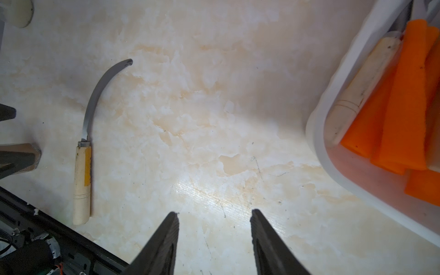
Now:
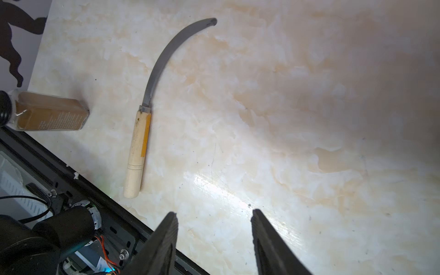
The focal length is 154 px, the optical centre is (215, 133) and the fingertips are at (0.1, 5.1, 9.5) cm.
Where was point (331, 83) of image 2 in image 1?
[223, 101]
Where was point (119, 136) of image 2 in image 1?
[69, 170]
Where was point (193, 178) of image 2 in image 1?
[132, 197]
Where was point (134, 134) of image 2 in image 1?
[75, 168]
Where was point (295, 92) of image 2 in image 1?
[198, 112]
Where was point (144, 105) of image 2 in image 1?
[82, 140]
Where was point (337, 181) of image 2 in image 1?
[239, 181]
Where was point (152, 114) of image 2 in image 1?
[92, 147]
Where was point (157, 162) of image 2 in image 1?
[102, 188]
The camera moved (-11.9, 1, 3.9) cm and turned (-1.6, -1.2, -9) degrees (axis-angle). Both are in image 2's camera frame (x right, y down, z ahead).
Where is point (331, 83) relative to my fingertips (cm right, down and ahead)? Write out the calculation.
Match in image 1: (223, 101)
Lens distortion: small
Corrected for the turn = (223, 101) rotated by (1.6, 1.2, 9) degrees = (232, 98)
Shift in x = 232 - 331 = -99 px
Pixels from centre = 232 - 215 = 17 px
Depth = (focal length × move right - pixels from centre × move ahead) / shift = (154 × (-11.9) - 17 × 3.9) / (-99) = (-1832.6 - 66.3) / (-99) = -1898.9 / (-99) = 19.2 cm
Right of the camera ≈ 14.5 cm
Down from the camera ≈ -5.8 cm
Offset = (right, down, depth) - fingertips = (14.5, -5.8, 19.2) - (0.1, 5.1, 9.5) = (14.4, -10.9, 9.7) cm
If I closed now, would that point be between the fingertips? no
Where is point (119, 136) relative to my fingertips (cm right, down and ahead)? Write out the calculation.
Match in image 1: (69, 170)
Lens distortion: small
Corrected for the turn = (69, 170) rotated by (1.6, 1.2, 9) degrees = (72, 142)
Shift in x = 72 - 119 = -47 px
Pixels from centre = 72 - 215 = -143 px
Depth = (focal length × move right - pixels from centre × move ahead) / shift = (154 × (-11.9) - (-143) × 3.9) / (-47) = (-1832.6 - (-557.7)) / (-47) = -1274.9 / (-47) = 27.1 cm
Right of the camera = (x - centre x) × depth / focal length = (119 - 215) × 27.1 / 154 = -16.9 cm
Down from the camera = (y - centre y) × depth / focal length = (136 - 133) × 27.1 / 154 = 0.5 cm
Offset = (right, down, depth) - fingertips = (-16.9, 0.5, 27.1) - (0.1, 5.1, 9.5) = (-17.0, -4.6, 17.6) cm
If I closed now, would that point be between the fingertips? no
